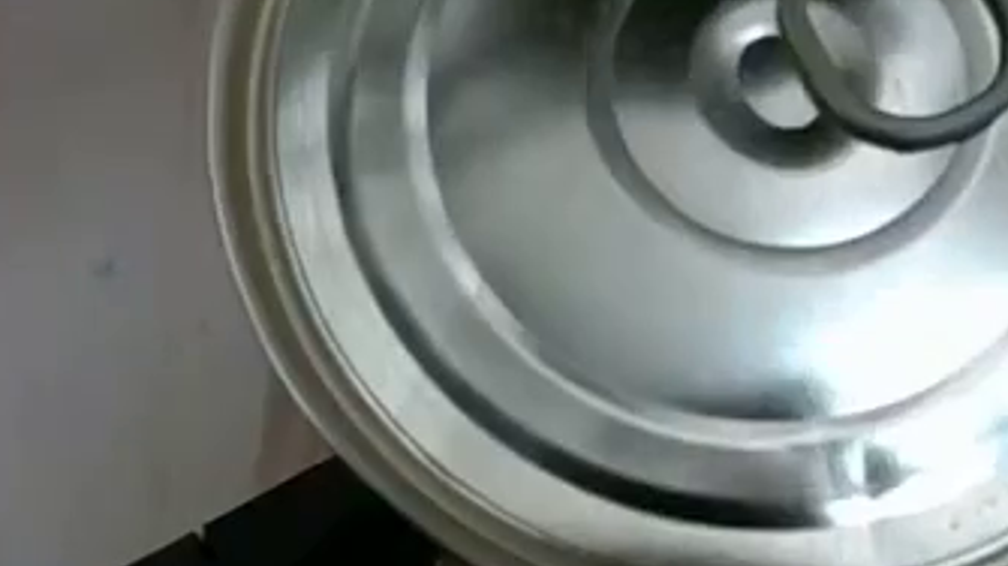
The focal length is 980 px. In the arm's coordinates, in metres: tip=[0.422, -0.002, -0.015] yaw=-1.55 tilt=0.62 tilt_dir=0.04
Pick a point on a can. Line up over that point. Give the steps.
Can: at (771, 149)
Spot straight below the gripper: (733, 455)
Gap right in the picture ≈ -0.001 m
Gap up in the picture ≈ 0.019 m
Picture right, in the arm's axes = (cos(yaw), sin(yaw)) = (cos(-1.55), sin(-1.55)) = (0.021, -1.000)
Picture up, in the arm's axes = (-sin(yaw), cos(yaw)) = (1.000, 0.021)
Move = gap right × picture right + gap up × picture up = -0.001 × (0.021, -1.000) + 0.019 × (1.000, 0.021) = (0.019, 0.001) m
New position = tip + move = (0.422, -0.002) + (0.019, 0.001) = (0.441, -0.001) m
Distance to move = √(0.019² + 0.001²) = 0.019 m
Lined up before moving (within 0.02 m)? 0.019 < 0.02, so yes
